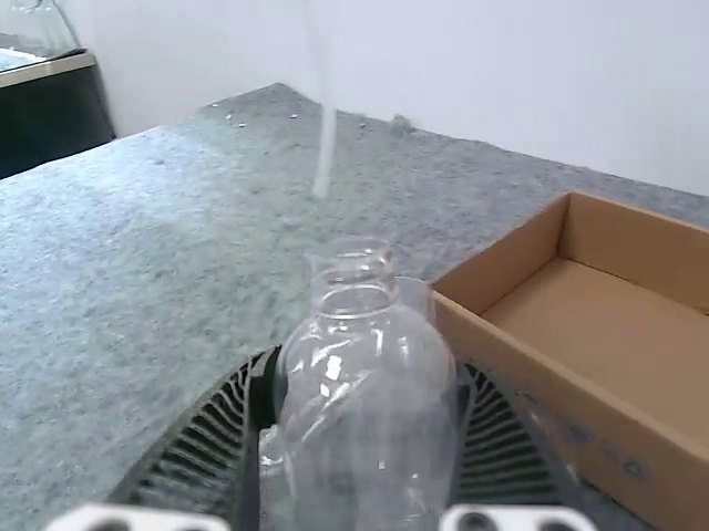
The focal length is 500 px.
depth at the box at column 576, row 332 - 31.0cm
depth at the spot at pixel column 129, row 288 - 41.2cm
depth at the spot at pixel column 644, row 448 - 19.3cm
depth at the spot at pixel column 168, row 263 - 43.8cm
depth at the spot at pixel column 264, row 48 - 81.3cm
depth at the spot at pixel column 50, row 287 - 42.1cm
